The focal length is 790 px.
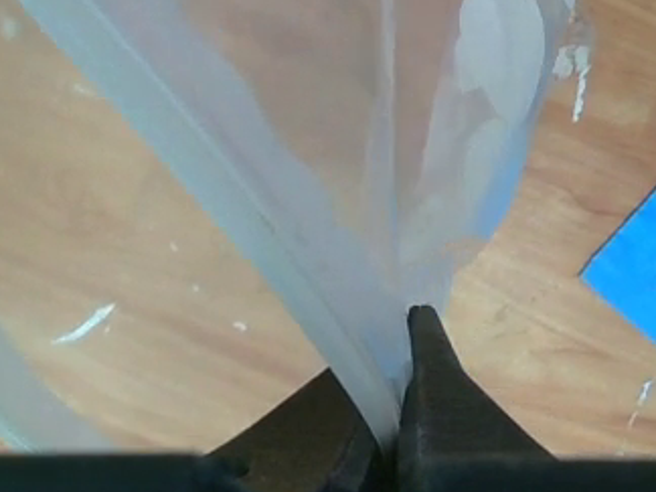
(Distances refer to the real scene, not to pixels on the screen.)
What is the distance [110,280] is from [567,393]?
0.217 m

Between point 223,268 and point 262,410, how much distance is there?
0.227 feet

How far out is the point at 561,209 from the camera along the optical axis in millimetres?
346

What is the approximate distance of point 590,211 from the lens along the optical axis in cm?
34.5

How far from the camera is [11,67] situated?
0.365 meters

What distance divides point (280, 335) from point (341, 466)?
11.67 inches

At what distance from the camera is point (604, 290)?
0.349 meters

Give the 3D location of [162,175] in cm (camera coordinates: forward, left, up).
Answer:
(36.5, 7.2, 3.2)

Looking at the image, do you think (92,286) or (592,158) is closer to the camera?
(592,158)

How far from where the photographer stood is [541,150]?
34.4 cm

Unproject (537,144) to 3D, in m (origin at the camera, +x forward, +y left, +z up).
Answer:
(0.343, -0.094, 0.045)

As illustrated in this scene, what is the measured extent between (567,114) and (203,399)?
21.3 cm

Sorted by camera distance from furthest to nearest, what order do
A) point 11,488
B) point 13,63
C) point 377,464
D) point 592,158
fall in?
point 13,63, point 592,158, point 377,464, point 11,488

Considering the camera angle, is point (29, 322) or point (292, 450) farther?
point (29, 322)

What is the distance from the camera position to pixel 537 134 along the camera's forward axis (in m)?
0.342

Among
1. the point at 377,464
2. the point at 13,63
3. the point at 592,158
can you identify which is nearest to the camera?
the point at 377,464

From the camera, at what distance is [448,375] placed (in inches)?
4.15

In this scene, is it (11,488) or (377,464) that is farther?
(377,464)

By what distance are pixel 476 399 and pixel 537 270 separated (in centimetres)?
26.8

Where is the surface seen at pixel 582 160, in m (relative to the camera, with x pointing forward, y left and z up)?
(0.342, -0.114, 0.038)

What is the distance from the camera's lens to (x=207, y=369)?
37.7 centimetres

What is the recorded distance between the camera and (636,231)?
343mm

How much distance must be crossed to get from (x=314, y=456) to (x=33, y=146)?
1.059ft
